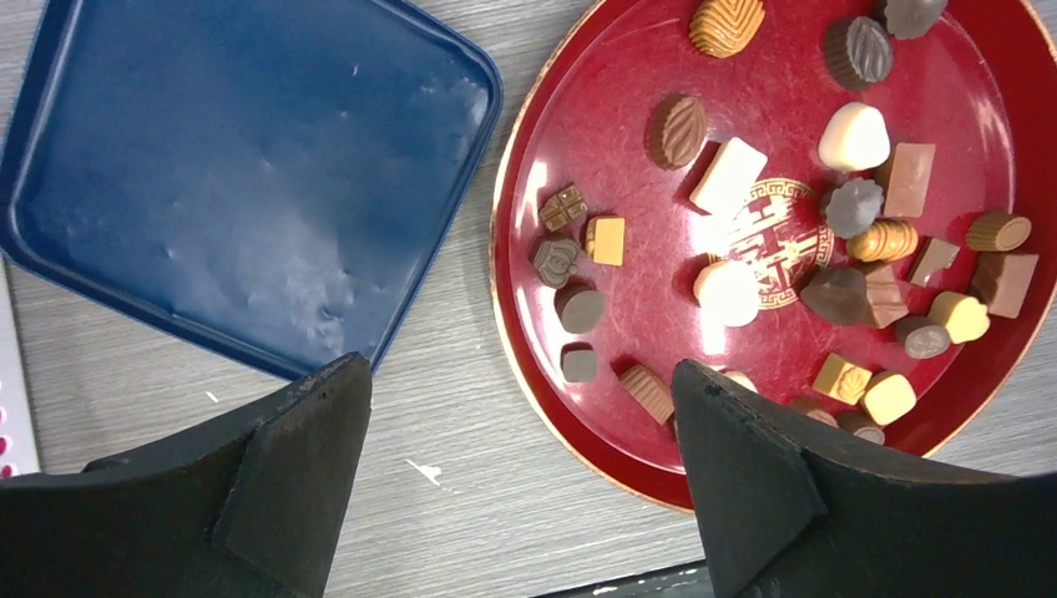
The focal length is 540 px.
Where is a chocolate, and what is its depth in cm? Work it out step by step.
Position in the image: (1004, 270)
Endpoints: (991, 312), (1010, 253)
Apparent size = sqrt((1010 - 991)**2 + (312 - 253)**2) = 62 px
Physical size ~ 3.3 cm
Distance = focal length * physical size / apparent size = 540 * 3.3 / 62 = 28.7 cm
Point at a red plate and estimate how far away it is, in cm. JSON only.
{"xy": [966, 96], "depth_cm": 27.7}
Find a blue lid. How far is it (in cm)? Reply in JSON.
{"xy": [247, 137], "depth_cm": 25.1}
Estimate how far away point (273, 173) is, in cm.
25.6
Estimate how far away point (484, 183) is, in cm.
26.8
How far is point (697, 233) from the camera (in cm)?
28.2
